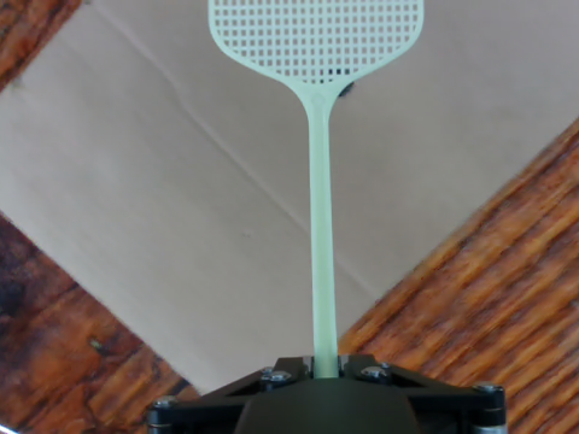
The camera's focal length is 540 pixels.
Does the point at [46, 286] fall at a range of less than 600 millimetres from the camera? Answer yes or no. yes
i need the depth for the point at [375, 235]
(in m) roughly 0.379 metres
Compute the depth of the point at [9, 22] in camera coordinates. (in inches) roughly 15.1 inches
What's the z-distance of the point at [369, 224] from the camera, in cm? roughly 37.8 centimetres
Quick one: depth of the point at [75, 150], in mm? roughly 389 millimetres
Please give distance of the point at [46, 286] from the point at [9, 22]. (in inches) roughly 7.2 inches
